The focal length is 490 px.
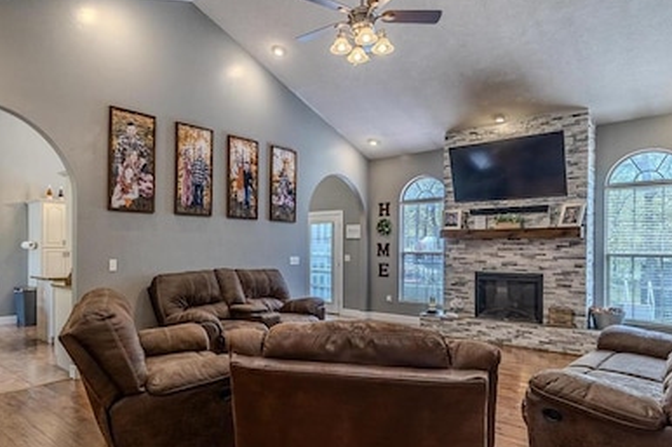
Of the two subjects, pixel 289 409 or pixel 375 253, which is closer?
pixel 289 409

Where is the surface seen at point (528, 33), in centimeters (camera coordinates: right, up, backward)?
(192, 193, -551)

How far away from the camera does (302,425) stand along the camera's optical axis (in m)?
1.80

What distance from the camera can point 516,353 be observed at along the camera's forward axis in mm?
6426

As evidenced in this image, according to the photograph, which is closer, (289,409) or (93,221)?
(289,409)

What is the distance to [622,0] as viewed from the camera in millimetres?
4952

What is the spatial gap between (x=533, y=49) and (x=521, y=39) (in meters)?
0.24

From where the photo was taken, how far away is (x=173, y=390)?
2640mm

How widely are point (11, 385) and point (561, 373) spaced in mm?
4493

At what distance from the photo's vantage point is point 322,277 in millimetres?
9693

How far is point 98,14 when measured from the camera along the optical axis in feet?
15.9

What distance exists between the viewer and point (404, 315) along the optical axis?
28.7 feet

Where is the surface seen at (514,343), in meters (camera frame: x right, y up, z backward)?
(2.33, -1.63, -6.94)

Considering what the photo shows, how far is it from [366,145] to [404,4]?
3493 mm

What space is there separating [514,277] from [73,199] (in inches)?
228

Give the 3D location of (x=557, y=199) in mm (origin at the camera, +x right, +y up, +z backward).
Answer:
(2832, 293, -6966)

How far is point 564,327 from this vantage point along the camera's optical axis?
6691mm

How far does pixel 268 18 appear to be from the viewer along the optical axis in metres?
5.73

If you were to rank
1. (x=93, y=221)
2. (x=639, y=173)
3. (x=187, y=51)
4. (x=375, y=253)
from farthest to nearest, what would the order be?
(x=375, y=253) → (x=639, y=173) → (x=187, y=51) → (x=93, y=221)

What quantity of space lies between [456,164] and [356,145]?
5.97ft

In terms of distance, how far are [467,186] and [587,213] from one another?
155 centimetres

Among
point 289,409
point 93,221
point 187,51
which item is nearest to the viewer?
point 289,409

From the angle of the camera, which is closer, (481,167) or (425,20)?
(425,20)
